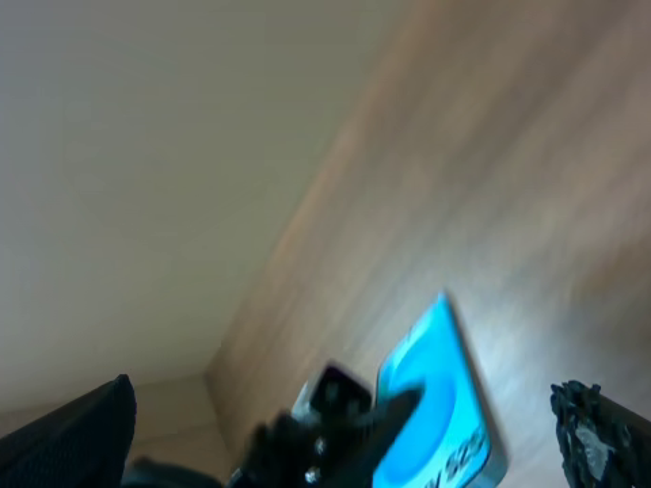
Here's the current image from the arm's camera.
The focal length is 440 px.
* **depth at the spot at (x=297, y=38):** 51.4 centimetres.
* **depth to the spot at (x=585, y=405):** 8.2 centimetres.
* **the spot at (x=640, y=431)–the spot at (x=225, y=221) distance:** 65.3 centimetres.
